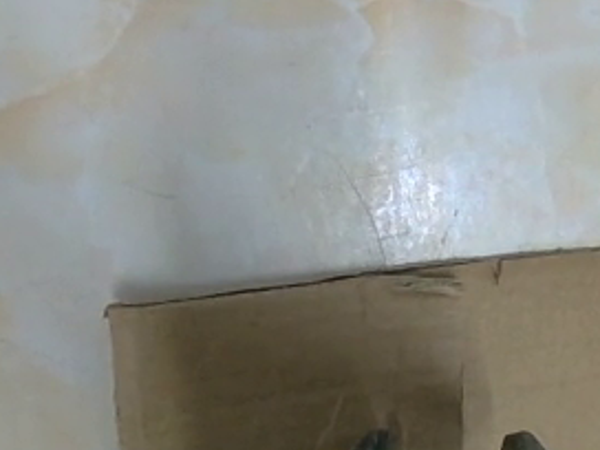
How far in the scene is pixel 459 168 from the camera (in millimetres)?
148

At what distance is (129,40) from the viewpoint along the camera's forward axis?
13.1cm

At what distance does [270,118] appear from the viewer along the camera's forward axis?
0.454 feet

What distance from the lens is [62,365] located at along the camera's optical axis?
135 mm

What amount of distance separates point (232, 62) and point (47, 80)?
0.084 ft

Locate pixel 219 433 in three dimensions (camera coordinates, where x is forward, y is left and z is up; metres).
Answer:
(0.143, 0.013, -0.034)

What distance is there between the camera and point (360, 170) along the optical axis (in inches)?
5.65

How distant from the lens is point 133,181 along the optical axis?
134 millimetres

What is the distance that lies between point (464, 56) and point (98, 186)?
62 millimetres

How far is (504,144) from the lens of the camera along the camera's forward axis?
150 mm

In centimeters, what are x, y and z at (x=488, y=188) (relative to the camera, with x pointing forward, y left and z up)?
(15.0, -3.3, 0.6)

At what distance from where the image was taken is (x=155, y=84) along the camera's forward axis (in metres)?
0.133

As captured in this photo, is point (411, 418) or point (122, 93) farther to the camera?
point (411, 418)

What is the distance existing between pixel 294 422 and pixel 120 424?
1.10 inches

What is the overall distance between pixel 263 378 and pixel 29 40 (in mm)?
60

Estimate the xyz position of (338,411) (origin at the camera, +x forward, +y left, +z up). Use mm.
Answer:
(148, -7, -32)

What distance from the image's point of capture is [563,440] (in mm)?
164

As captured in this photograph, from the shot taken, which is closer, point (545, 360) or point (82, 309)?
point (82, 309)

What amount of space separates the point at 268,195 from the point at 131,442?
0.146 ft

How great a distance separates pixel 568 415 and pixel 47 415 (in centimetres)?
9.5
